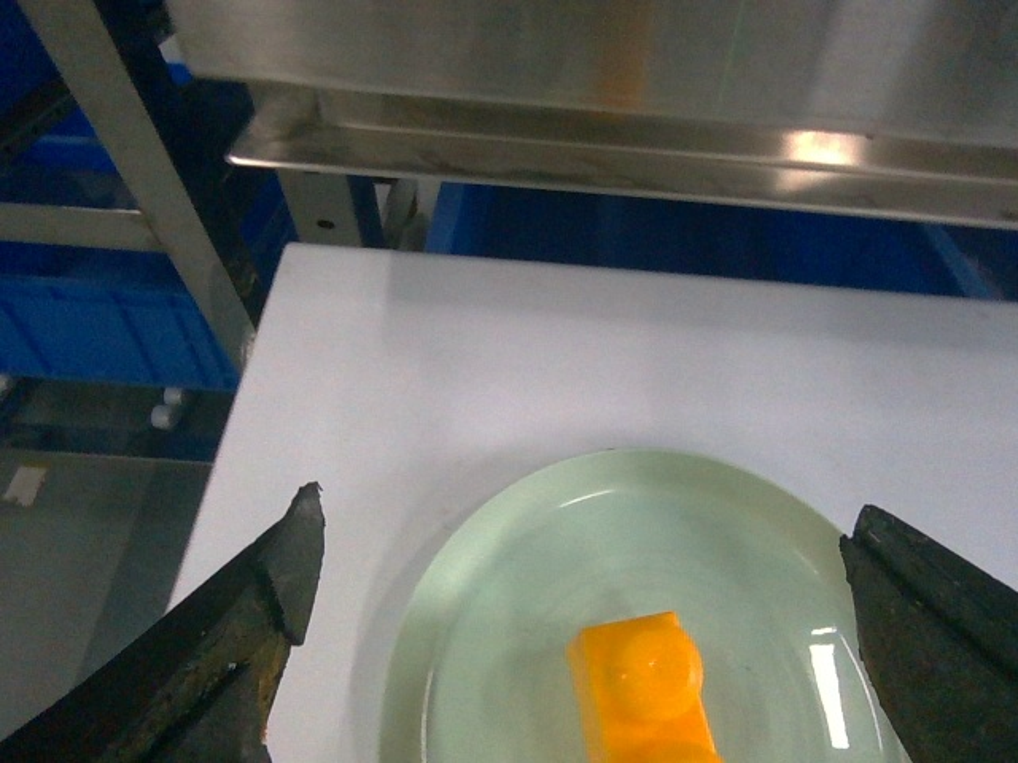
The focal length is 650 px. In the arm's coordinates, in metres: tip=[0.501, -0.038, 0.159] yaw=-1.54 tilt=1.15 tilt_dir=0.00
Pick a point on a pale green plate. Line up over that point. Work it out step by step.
Pale green plate: at (616, 533)
Where the gripper would land: (532, 704)
Gap right in the image ~ 0.033 m
Gap up in the image ~ 0.058 m
Image right, in the arm's axes = (cos(yaw), sin(yaw)) = (cos(-1.54), sin(-1.54)) = (0.031, -1.000)
Image up, in the arm's axes = (-sin(yaw), cos(yaw)) = (1.000, 0.031)
Move = gap right * image right + gap up * image up = 0.033 * (0.031, -1.000) + 0.058 * (1.000, 0.031) = (0.059, -0.031) m
Target = tip + move = (0.501, -0.038) + (0.059, -0.031) = (0.560, -0.069) m
Distance to move = sqrt(0.059**2 + (-0.031)**2) = 0.067 m
Lined up to begin with (within 0.02 m)? 0.067 >= 0.02, so no
